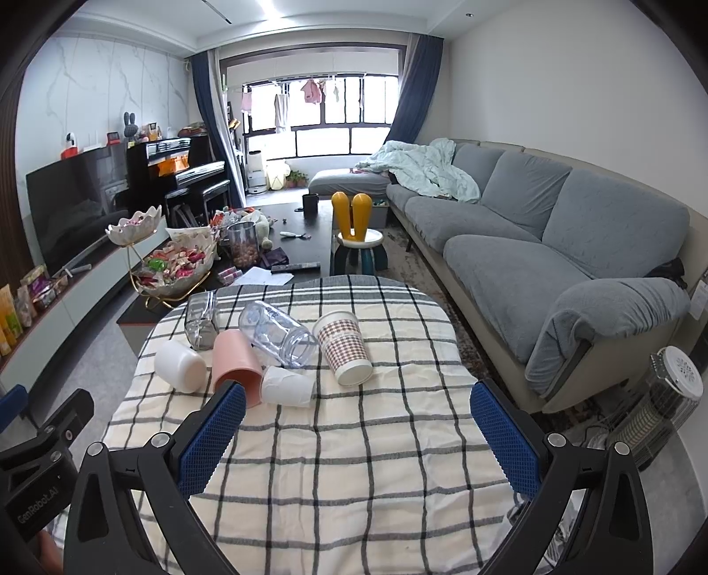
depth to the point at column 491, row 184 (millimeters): 1654
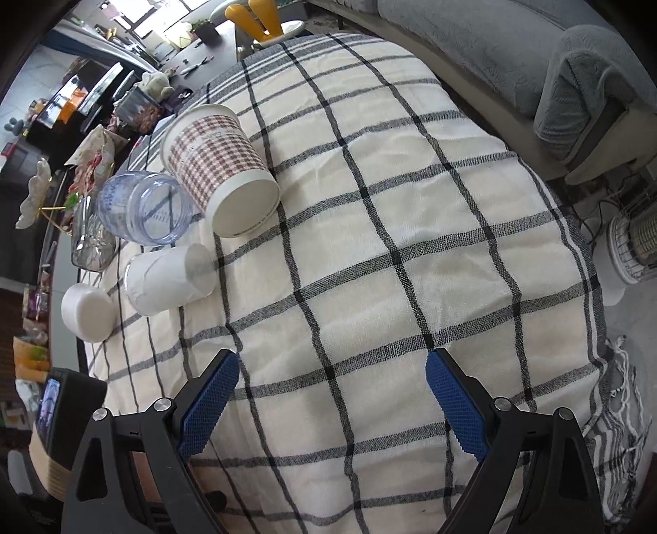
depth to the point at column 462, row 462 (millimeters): 107
